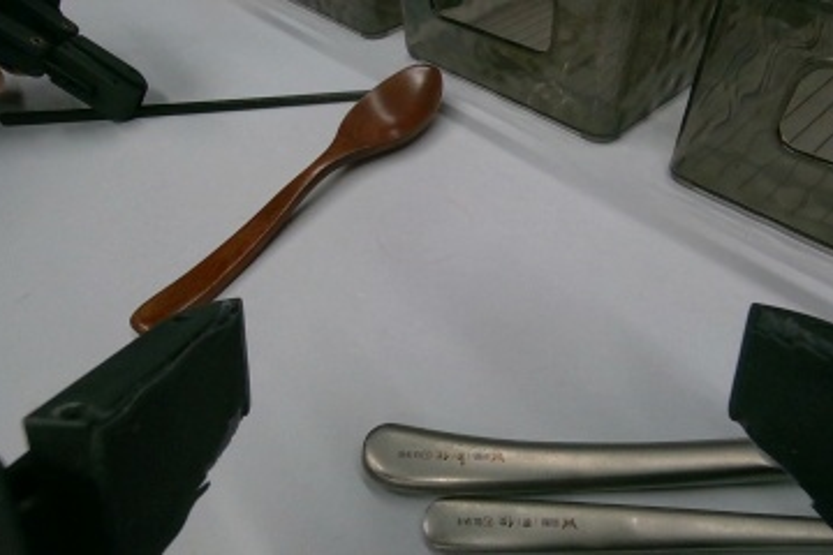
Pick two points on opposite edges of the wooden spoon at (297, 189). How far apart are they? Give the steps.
Physical size ≈ 17.5 cm
Endpoints: (132, 322), (441, 75)
Size in pixels = √((441 − 132)² + (322 − 75)²) = 396 px
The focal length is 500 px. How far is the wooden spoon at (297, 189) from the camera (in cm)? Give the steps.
Distance = focal length × physical size / size in pixels = 500 × 17.5 / 396 = 22.1 cm
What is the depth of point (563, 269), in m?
0.19
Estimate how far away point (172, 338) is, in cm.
6.8
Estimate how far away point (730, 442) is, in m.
0.14
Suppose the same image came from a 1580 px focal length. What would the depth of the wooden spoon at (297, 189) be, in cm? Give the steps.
Distance = focal length × physical size / size in pixels = 1580 × 17.5 / 396 = 69.8 cm
